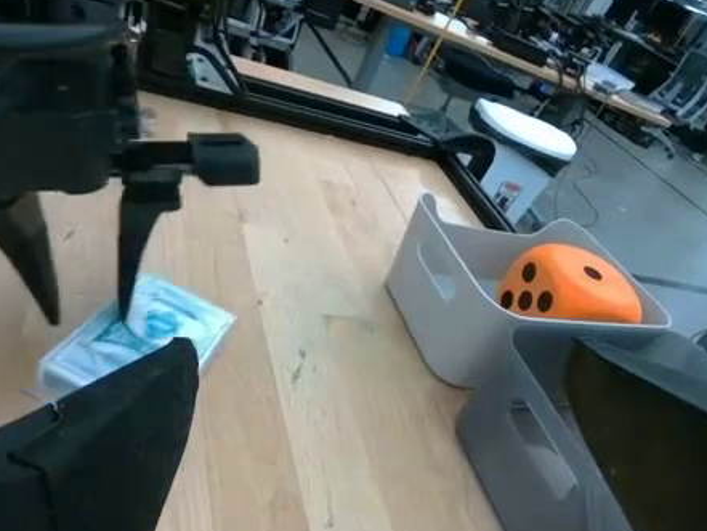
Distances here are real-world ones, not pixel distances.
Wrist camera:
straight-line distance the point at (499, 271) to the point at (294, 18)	73.7 in
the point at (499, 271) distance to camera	19.5 in
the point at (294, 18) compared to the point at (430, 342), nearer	The point at (430, 342)
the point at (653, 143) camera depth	221.1 in
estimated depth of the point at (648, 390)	3.3 in
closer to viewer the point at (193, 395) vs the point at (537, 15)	The point at (193, 395)
